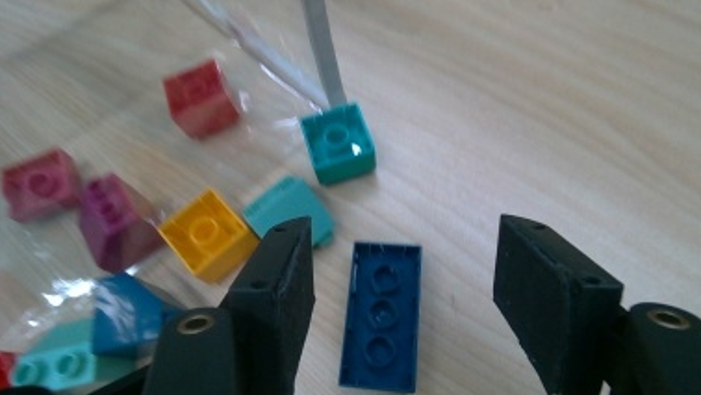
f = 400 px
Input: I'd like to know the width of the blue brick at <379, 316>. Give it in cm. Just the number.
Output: 3.2
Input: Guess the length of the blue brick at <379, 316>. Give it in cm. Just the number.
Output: 6.2
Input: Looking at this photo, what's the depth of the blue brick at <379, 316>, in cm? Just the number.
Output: 17.9
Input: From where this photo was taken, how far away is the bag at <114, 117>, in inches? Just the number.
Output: 9.7
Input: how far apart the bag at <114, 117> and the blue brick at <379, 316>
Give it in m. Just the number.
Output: 0.204
